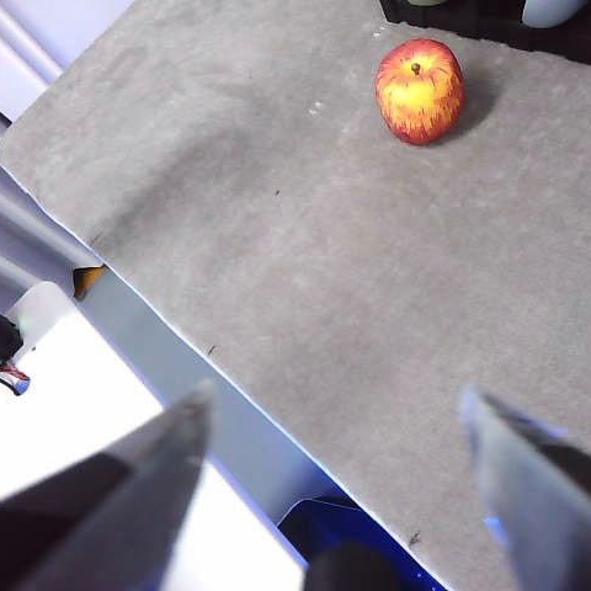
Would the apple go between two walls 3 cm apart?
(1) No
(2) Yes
1
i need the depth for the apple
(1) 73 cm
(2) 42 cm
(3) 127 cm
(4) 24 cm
2
